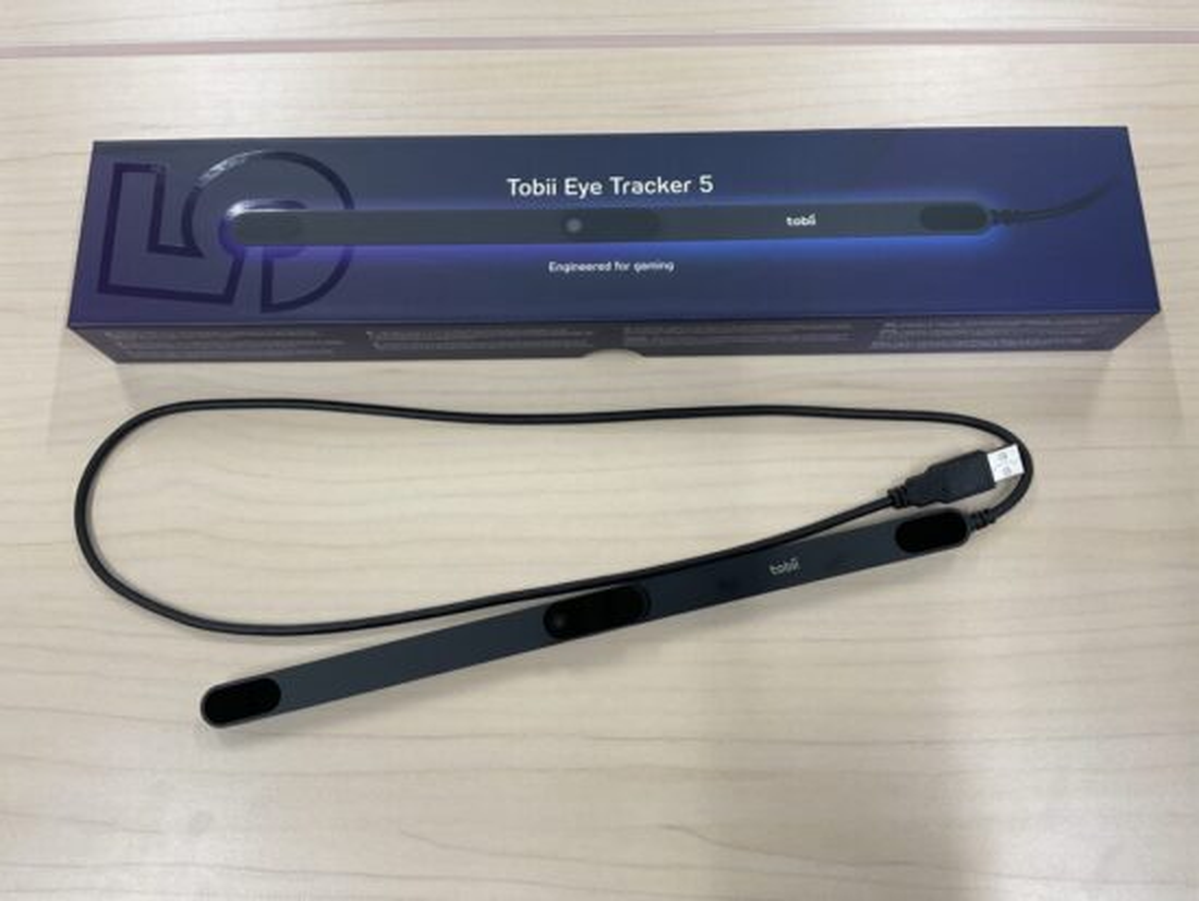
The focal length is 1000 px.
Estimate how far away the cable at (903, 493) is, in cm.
37.9
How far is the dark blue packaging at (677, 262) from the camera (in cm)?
39.4
